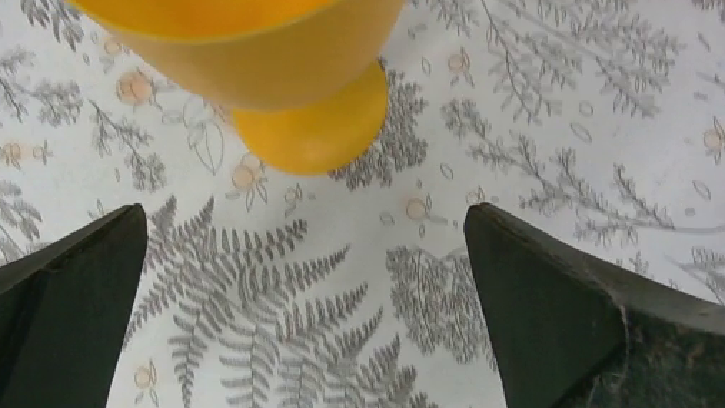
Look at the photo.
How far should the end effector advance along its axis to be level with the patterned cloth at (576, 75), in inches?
4.3 in.
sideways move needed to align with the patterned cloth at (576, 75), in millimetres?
Right 124 mm.
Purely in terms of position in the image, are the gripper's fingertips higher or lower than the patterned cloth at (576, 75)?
Lower.
